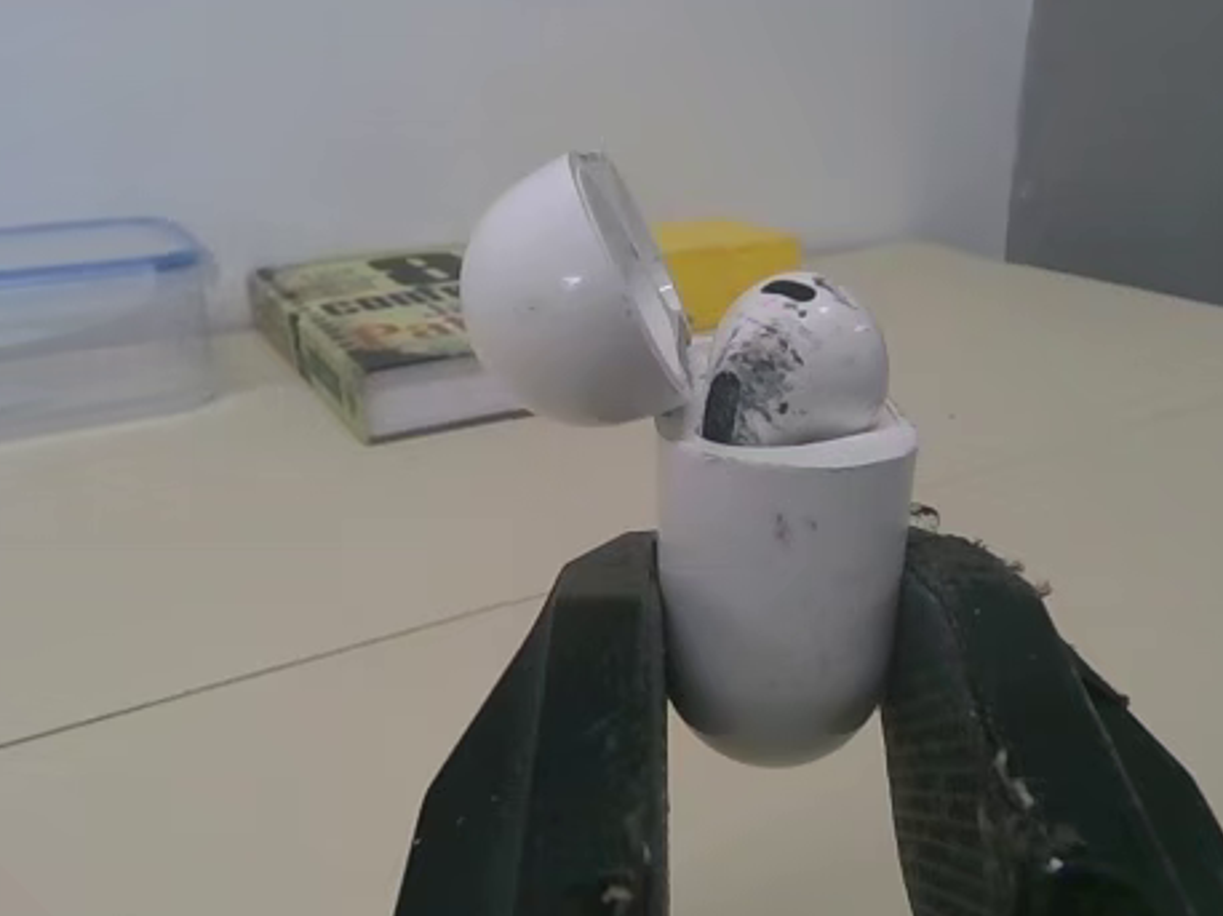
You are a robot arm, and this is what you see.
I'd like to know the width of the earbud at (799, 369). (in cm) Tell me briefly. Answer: 1.3 cm wide.
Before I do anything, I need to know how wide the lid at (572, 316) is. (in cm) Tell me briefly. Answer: Best guess: 1.5 cm.
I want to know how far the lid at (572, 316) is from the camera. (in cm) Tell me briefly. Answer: About 7.2 cm from the camera.
